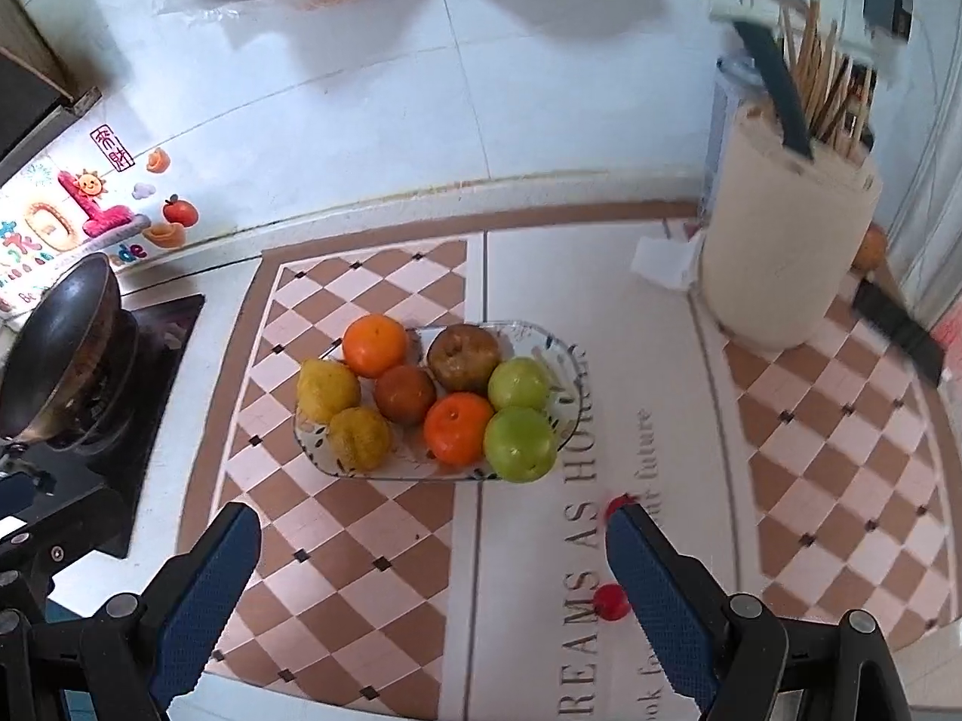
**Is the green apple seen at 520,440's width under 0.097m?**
yes

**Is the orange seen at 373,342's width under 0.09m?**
yes

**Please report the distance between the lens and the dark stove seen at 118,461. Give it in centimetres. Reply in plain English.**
The dark stove seen at 118,461 appears at a camera distance of 52.9cm.

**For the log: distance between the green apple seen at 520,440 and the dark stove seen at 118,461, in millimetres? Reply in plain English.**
The dark stove seen at 118,461 lies at a distance from the green apple seen at 520,440 of about 537mm.

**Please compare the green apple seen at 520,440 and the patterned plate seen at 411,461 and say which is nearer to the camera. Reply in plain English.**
Of the green apple seen at 520,440 and the patterned plate seen at 411,461, the camera is closer to the green apple.

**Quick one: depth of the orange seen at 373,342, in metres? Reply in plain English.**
The camera is separated from the orange seen at 373,342 by 0.432m.

